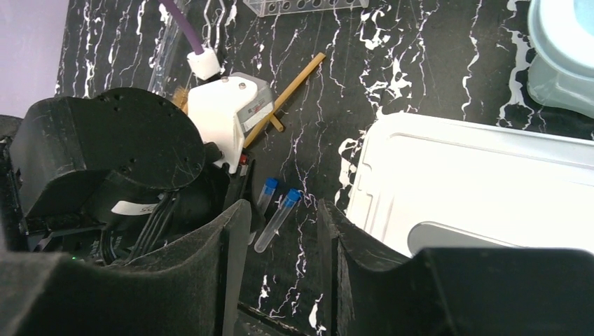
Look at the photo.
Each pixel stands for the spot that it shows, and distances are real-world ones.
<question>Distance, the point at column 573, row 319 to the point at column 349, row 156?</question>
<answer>about 11.2 inches</answer>
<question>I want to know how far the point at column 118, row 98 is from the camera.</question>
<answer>about 5.3 inches</answer>
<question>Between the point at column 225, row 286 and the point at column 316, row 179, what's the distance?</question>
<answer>about 9.1 inches</answer>
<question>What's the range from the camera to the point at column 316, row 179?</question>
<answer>about 12.8 inches</answer>
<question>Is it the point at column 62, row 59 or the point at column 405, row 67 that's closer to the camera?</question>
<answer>the point at column 405, row 67</answer>
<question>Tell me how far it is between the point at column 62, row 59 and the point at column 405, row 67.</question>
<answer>about 23.6 inches</answer>
